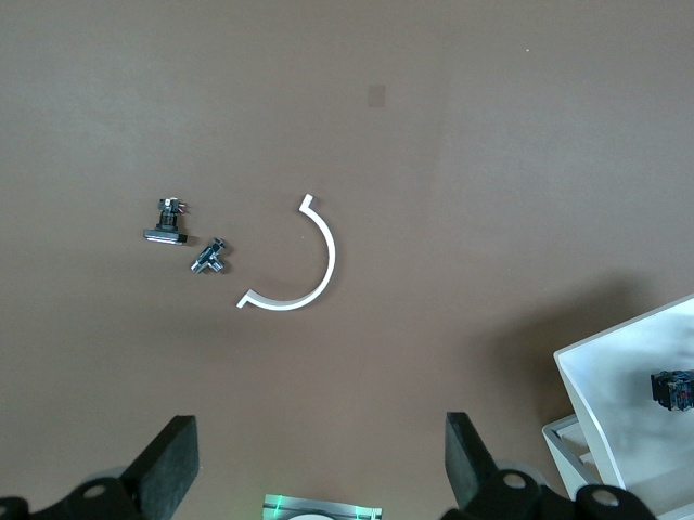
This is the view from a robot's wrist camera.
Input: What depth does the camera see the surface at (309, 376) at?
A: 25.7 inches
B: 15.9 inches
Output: A
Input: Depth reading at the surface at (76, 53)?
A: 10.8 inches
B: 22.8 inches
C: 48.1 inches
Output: B
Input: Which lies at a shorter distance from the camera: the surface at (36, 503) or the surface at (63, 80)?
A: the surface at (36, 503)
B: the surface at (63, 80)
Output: B
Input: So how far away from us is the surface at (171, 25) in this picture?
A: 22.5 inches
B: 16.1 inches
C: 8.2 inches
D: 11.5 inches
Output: A
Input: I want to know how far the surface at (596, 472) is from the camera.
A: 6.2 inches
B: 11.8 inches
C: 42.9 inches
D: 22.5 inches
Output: D
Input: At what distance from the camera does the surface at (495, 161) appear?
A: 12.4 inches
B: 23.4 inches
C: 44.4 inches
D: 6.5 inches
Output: B
